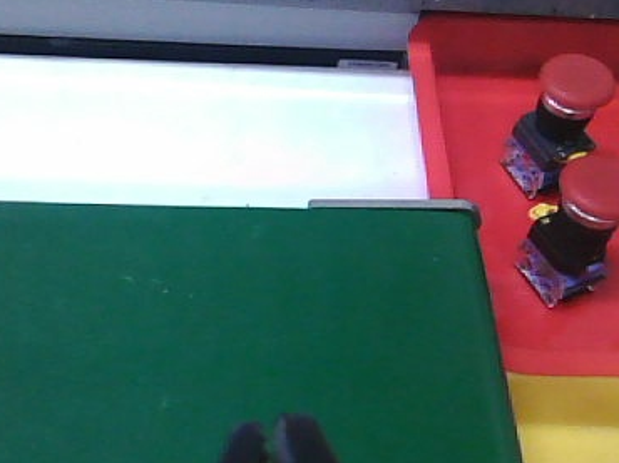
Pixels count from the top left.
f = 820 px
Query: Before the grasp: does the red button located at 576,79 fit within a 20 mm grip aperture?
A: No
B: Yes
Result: A
